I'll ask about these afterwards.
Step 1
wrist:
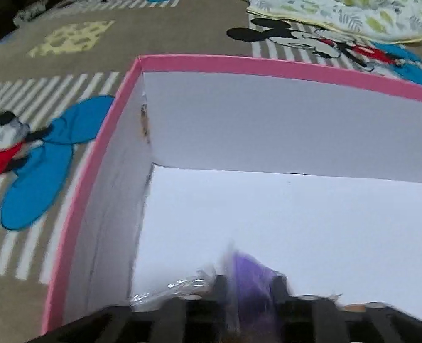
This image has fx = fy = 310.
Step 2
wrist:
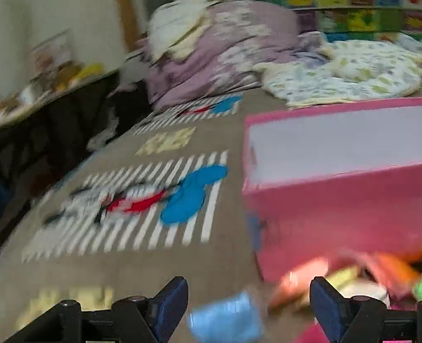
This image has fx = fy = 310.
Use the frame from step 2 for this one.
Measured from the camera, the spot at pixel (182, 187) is 0.520 m away.
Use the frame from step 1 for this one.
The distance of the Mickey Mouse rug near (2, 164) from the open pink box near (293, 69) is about 0.294 m.
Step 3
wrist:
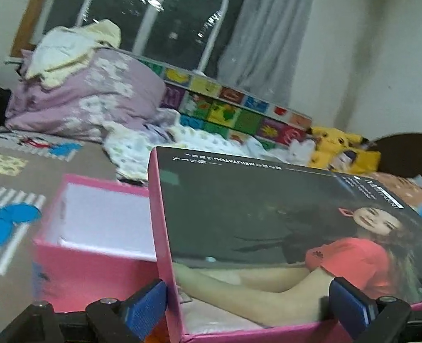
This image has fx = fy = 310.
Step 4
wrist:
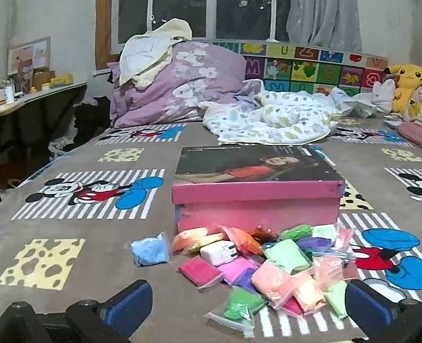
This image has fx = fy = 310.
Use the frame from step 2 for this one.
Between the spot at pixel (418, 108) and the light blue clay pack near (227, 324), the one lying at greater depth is the spot at pixel (418, 108).
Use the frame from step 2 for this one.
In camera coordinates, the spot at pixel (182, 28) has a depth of 1.212 m.
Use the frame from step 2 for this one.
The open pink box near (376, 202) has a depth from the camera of 0.226 m.
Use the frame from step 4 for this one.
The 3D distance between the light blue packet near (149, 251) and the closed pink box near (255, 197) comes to 0.186 m.
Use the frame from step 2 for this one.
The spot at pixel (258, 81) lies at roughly 1.170 m from the camera.
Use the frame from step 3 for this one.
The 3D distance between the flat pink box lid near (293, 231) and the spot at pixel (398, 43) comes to 2.241 m.
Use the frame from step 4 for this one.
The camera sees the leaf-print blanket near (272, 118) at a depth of 1.221 m.
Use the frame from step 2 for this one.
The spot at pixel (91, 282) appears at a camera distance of 0.342 m.
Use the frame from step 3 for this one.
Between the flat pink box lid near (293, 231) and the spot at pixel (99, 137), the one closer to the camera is the flat pink box lid near (293, 231).
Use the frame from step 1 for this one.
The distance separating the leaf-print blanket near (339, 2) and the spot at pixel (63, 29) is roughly 0.607 m.
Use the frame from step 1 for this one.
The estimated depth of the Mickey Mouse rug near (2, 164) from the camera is 0.279 m.
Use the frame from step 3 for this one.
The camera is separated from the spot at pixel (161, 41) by 1.716 m.
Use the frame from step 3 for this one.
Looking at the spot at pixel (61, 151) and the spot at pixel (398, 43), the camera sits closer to the spot at pixel (61, 151).
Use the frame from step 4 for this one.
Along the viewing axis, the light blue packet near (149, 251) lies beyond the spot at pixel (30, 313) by 0.371 m.
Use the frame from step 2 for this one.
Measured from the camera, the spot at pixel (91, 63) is 1.829 m away.
